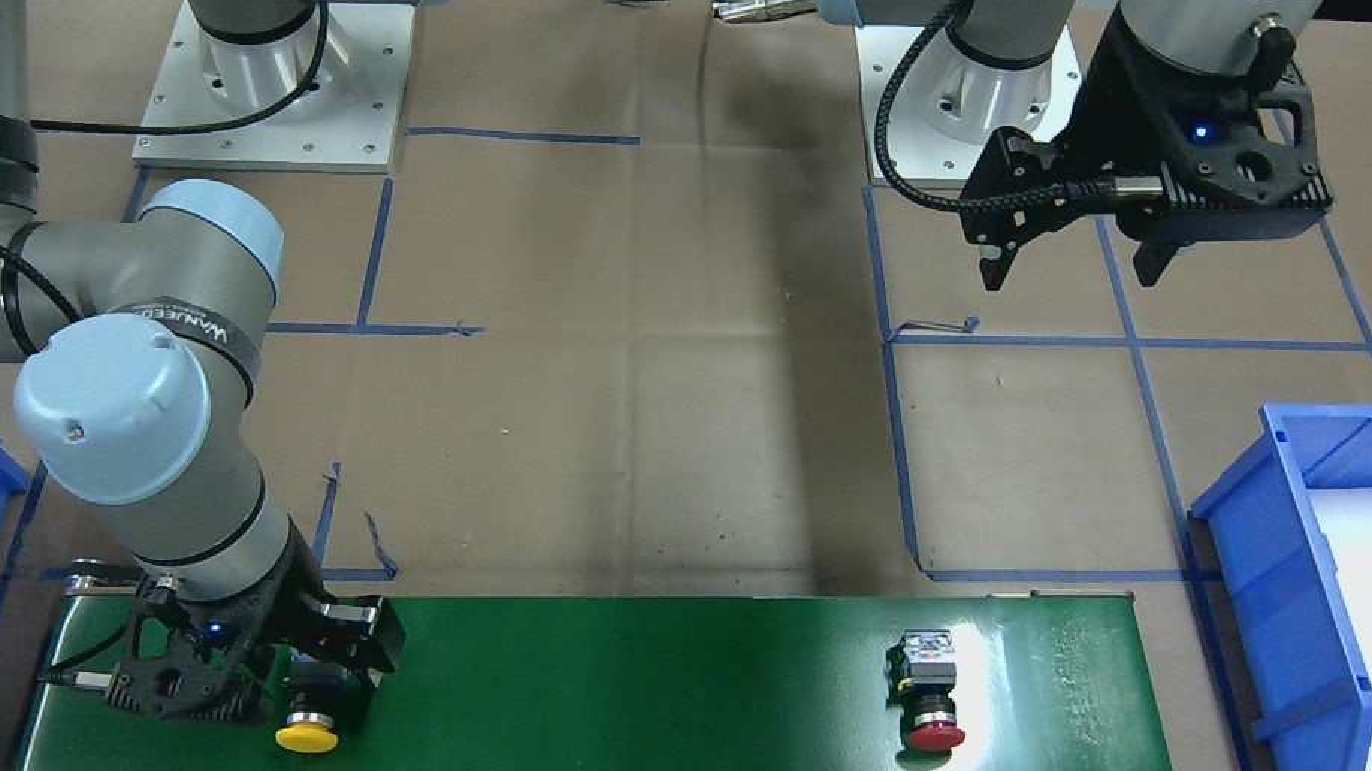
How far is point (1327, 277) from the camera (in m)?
1.05
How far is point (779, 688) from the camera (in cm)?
74.6
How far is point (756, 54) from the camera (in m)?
1.14
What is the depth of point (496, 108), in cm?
110.5
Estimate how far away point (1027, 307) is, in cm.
101.6
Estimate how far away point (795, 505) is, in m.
0.90
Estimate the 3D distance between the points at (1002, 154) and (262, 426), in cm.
67.6
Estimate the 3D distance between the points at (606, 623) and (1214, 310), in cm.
68.1
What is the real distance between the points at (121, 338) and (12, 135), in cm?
17.0
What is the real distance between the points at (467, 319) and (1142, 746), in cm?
66.9
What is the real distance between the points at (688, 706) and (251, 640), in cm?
30.5
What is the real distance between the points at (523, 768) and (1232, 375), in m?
0.73
